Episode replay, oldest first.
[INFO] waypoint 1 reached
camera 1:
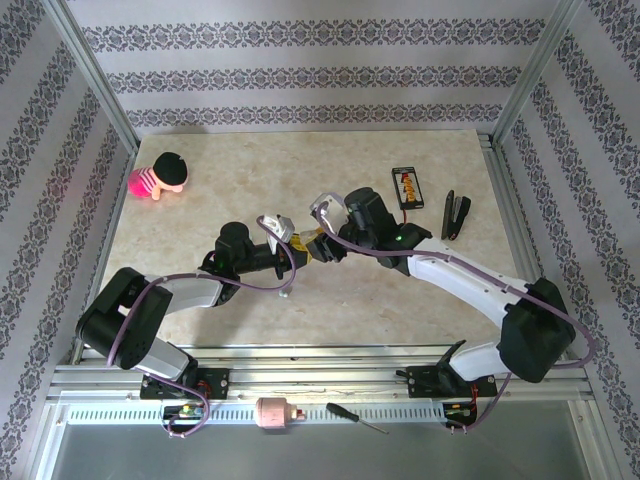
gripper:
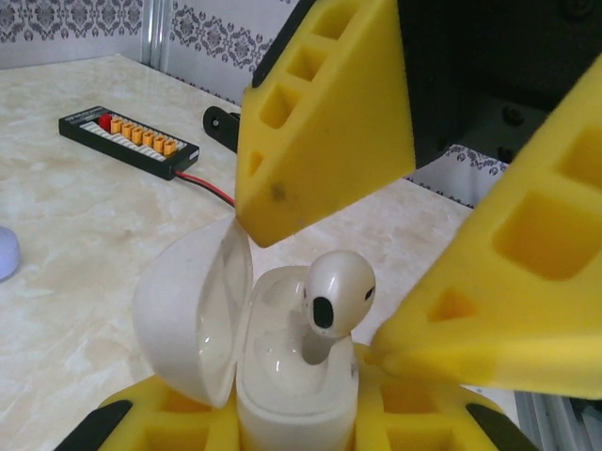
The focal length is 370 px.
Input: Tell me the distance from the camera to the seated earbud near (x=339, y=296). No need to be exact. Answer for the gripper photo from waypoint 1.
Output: 7 cm
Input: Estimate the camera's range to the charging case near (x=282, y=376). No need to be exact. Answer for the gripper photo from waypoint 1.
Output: 6 cm
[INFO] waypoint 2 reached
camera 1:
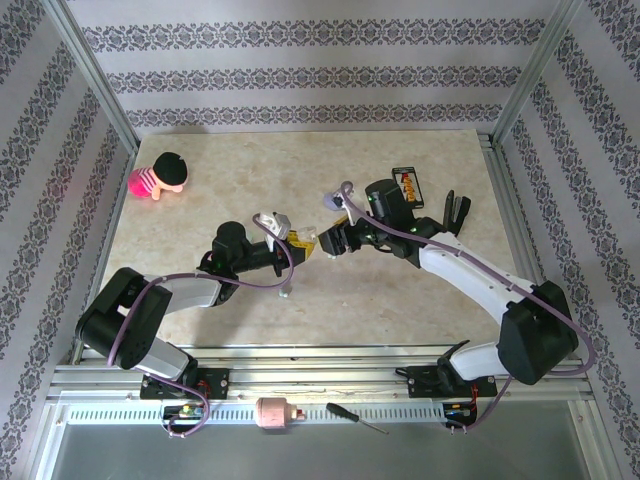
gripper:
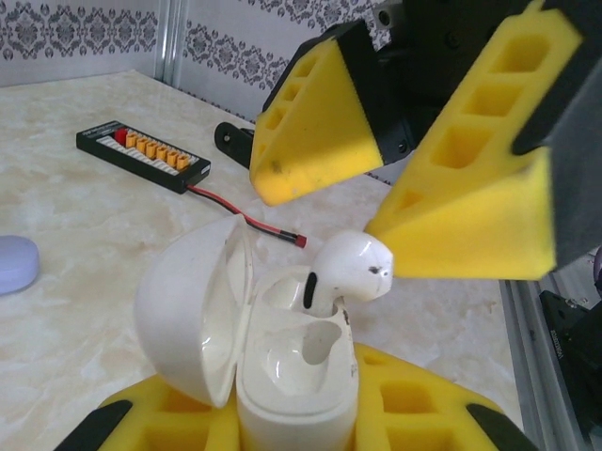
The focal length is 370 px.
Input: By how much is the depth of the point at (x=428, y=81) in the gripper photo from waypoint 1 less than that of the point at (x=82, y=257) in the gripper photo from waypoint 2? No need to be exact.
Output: 20 cm
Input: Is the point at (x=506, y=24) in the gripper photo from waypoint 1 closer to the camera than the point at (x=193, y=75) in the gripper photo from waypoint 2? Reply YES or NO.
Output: YES
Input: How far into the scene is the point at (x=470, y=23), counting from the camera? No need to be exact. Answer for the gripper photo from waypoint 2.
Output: 11 cm
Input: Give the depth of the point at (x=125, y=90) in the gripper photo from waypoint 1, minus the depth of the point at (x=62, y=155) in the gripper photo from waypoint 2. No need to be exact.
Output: 15 cm
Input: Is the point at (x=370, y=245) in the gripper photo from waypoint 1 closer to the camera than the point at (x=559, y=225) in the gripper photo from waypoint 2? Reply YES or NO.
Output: NO
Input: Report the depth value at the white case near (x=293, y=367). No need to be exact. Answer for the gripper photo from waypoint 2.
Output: 6 cm
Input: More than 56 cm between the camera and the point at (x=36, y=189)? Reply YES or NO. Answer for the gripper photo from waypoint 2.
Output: NO
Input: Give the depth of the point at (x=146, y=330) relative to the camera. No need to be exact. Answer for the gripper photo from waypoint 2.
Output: 6 cm
